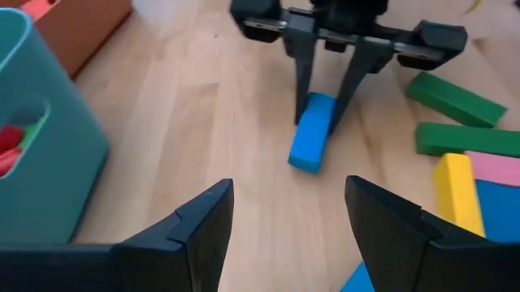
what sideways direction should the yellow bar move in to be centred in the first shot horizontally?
Left

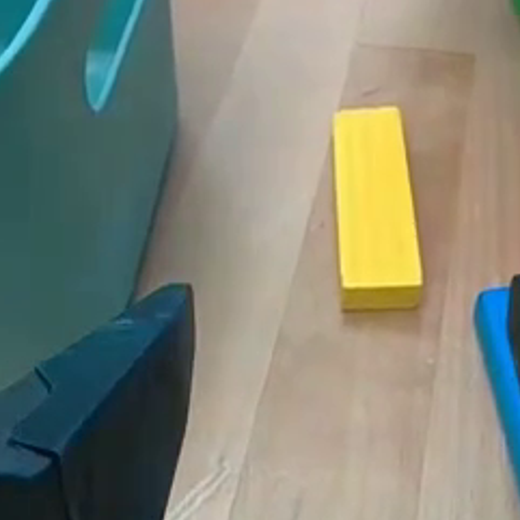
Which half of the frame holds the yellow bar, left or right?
Right

